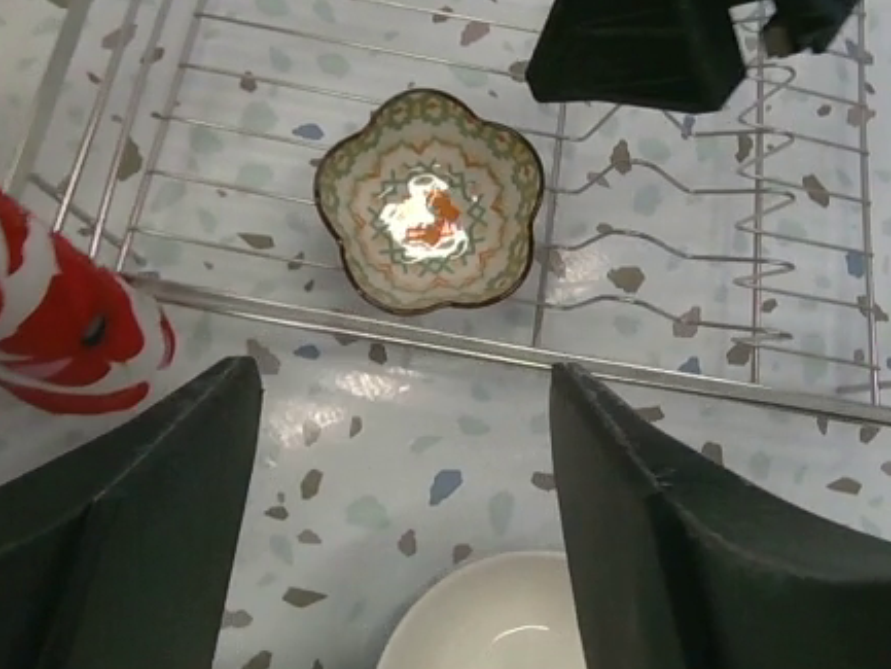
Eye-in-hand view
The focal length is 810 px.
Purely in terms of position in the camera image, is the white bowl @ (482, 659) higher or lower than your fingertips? The white bowl @ (482, 659) is lower in the camera image.
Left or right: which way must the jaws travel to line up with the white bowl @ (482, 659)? Should be right.
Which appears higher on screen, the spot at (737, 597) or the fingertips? The fingertips are higher in the photo.
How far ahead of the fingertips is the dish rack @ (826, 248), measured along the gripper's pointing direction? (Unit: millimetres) 209 mm forward.
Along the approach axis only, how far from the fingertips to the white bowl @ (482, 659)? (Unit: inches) About 0.7 in.
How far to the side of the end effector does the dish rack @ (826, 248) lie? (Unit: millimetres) That's 218 mm right.
